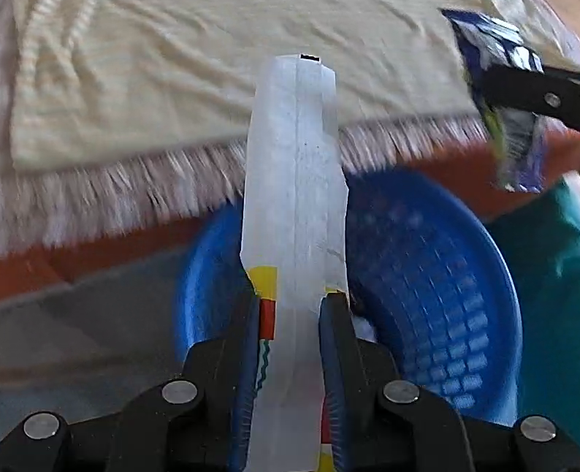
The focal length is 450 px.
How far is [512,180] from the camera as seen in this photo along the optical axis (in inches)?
7.48

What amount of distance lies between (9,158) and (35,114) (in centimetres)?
3.4

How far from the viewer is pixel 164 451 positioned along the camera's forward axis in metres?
0.064

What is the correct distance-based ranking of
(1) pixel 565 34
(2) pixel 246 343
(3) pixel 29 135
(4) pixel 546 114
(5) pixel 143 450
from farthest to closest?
(1) pixel 565 34, (3) pixel 29 135, (4) pixel 546 114, (2) pixel 246 343, (5) pixel 143 450

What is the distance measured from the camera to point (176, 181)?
9.99 inches

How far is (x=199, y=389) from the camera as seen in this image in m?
0.079

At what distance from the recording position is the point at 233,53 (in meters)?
0.294

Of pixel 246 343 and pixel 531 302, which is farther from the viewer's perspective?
pixel 531 302

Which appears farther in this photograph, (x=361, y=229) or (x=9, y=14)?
(x=361, y=229)

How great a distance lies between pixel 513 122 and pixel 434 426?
0.521 feet

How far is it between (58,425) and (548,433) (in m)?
0.086

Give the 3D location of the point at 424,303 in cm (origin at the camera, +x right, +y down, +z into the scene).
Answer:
(13.3, 6.9, 43.2)

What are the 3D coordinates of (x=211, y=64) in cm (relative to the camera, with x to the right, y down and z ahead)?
(-5.3, -11.5, 28.6)

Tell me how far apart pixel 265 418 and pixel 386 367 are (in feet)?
0.147

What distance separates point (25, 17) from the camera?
0.885 feet

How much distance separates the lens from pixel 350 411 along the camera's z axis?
0.077 m

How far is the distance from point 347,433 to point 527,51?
207 mm

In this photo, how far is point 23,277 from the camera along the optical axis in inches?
12.80

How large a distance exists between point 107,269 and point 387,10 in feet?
1.092

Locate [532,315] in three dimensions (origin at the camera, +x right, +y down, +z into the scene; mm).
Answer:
(273, 95, 455)

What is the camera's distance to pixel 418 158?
0.301 m

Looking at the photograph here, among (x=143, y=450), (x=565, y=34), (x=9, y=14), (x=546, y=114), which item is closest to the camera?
(x=143, y=450)

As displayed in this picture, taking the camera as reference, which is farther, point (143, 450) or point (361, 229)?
point (361, 229)
